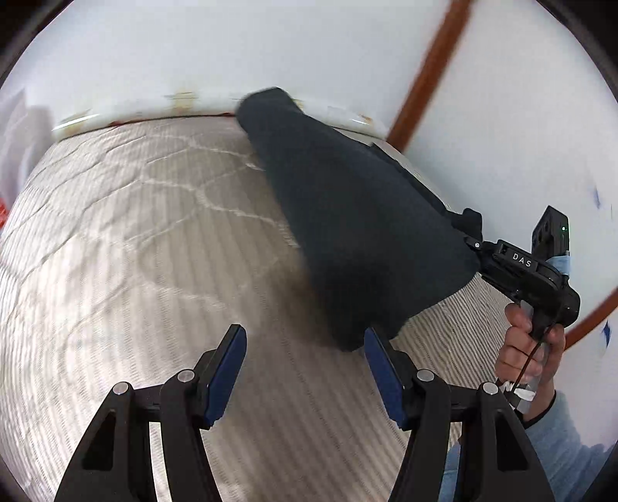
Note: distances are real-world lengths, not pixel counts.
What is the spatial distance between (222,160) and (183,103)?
0.209m

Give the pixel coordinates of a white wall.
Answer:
(193, 46)

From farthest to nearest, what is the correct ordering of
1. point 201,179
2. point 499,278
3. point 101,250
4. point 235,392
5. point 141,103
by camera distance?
point 141,103
point 201,179
point 499,278
point 101,250
point 235,392

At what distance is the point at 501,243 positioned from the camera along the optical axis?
0.183 meters

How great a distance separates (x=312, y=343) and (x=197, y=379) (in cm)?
11.0

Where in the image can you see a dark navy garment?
(348, 216)

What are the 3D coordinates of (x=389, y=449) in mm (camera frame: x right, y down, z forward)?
(63, 134, 129)

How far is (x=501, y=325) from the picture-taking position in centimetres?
25.6

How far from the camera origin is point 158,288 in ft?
0.518

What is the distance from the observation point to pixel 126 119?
0.287m

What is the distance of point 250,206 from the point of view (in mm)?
247

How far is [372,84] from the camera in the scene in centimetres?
50.5

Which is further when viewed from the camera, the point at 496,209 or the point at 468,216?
the point at 496,209

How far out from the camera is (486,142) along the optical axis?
1.494 ft

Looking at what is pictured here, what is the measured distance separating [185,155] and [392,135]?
2.219ft

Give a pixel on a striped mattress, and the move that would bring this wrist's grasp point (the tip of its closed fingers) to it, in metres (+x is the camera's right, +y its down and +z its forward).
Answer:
(135, 251), offset (-0.147, -0.049, 0.038)

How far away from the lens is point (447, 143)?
1.850 ft

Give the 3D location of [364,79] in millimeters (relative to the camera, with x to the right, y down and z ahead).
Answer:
(163, -514, 482)

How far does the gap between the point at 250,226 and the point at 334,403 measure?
6.86 inches

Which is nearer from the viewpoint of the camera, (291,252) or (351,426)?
(351,426)
